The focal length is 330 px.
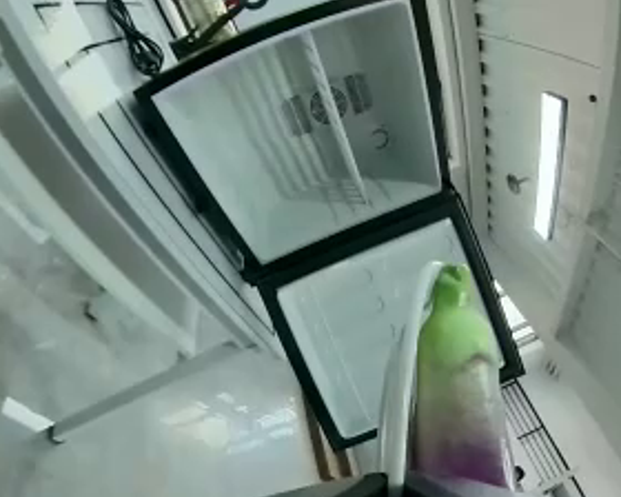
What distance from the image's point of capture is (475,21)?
2790mm

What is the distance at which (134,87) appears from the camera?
1.868ft

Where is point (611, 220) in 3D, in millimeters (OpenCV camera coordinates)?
(2209, -313, 1915)

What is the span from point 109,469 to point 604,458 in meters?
3.84

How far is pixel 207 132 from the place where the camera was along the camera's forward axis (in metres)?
0.76

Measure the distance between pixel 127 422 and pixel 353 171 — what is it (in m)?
0.96

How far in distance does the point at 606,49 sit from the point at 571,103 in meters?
0.73

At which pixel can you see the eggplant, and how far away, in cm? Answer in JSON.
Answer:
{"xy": [449, 393], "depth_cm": 10.1}

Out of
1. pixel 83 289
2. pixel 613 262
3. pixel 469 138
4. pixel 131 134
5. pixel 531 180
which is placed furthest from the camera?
pixel 469 138

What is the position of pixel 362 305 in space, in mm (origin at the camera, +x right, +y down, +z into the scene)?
(104, 113, 664)

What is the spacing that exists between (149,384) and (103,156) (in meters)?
0.58

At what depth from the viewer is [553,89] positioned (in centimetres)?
212.2

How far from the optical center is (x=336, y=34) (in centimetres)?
67.4

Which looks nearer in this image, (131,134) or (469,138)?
(131,134)

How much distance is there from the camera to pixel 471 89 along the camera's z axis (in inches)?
127.63

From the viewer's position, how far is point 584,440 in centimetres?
224.1

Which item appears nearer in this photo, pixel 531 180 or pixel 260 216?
pixel 260 216

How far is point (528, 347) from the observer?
327.7 centimetres
